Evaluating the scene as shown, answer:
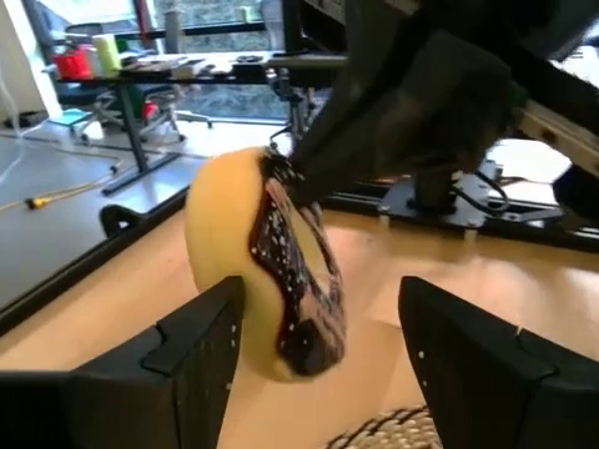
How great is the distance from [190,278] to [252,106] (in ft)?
12.943

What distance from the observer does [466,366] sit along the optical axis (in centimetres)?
7.1

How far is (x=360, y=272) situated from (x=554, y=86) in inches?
13.49

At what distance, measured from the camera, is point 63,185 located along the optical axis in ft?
10.697

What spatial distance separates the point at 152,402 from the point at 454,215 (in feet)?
1.696

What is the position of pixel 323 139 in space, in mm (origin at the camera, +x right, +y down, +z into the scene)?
(9, -33, 157)

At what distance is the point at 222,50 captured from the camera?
4.125 m

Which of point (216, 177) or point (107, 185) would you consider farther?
point (107, 185)

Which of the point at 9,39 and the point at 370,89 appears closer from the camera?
the point at 370,89

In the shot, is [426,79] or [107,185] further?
[107,185]

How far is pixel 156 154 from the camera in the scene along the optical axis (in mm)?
3809

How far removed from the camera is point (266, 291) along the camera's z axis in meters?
0.118

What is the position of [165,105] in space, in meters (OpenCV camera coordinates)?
(-1.495, -1.326, 4.405)

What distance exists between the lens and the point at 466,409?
0.071 metres

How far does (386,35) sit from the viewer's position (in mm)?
157

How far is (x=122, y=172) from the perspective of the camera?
344.9 cm

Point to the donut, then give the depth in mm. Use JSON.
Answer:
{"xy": [262, 267], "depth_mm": 118}

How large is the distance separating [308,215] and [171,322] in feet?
0.279
